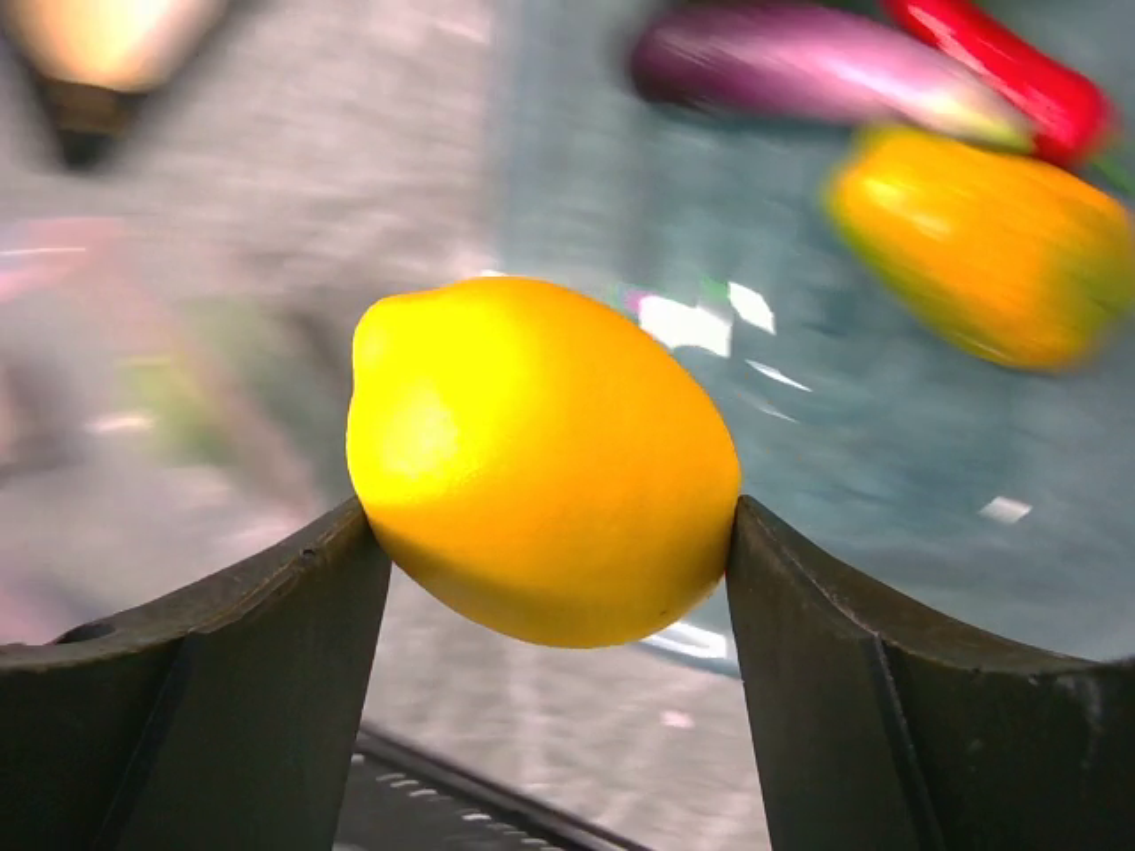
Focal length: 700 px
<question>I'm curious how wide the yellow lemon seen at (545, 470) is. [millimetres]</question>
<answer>I'd estimate 72 millimetres.</answer>
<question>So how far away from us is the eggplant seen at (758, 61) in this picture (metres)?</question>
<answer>0.269 metres from the camera.</answer>
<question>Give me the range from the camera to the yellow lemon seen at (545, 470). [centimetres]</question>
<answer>I'd estimate 11.3 centimetres.</answer>
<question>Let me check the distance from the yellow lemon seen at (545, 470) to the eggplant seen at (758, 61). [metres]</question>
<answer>Somewhere around 0.227 metres.</answer>
